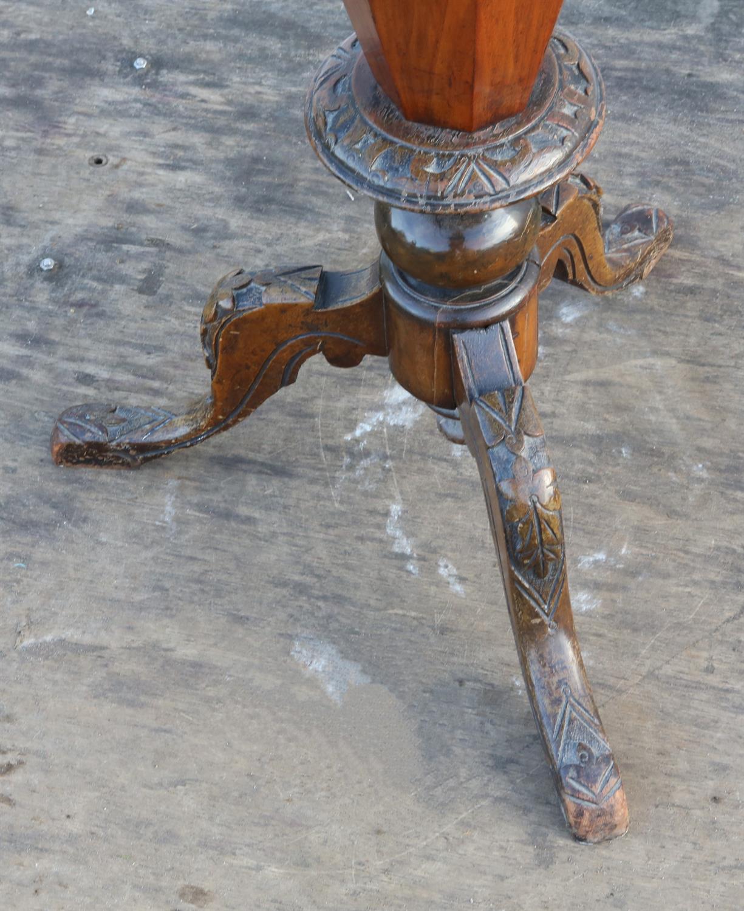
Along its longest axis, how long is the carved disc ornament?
17.5 centimetres
